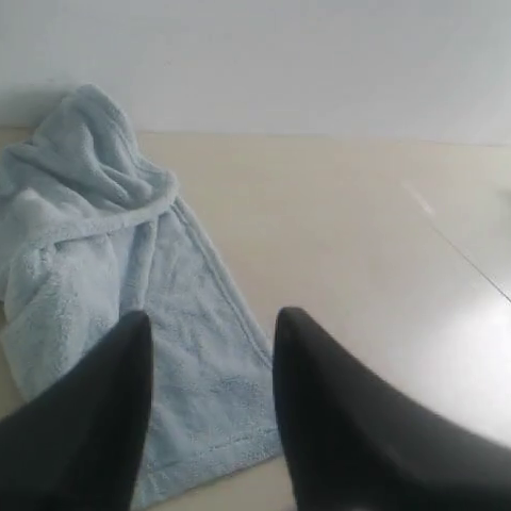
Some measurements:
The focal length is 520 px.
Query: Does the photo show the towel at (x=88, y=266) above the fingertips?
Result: yes
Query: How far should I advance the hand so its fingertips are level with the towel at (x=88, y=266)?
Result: 31.4 cm
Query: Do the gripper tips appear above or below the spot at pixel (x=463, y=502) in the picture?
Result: above
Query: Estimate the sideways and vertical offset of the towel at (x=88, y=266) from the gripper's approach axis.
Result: left 10.9 cm and down 11.6 cm
